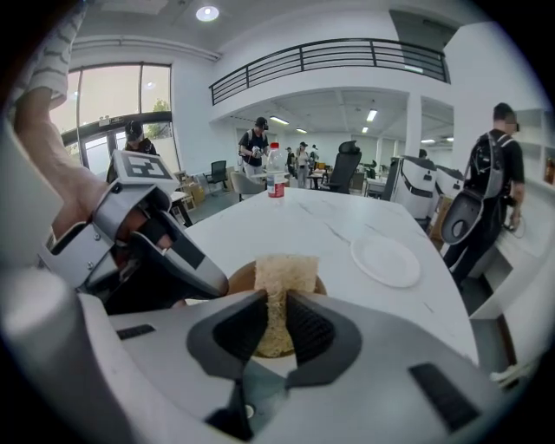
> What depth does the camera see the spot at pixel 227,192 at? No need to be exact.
149 in
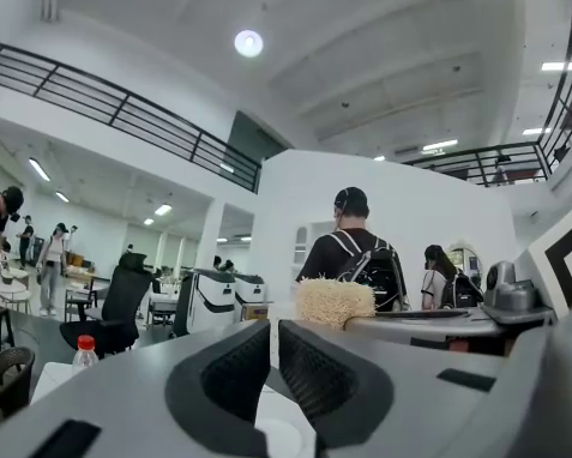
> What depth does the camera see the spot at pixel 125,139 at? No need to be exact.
75 in
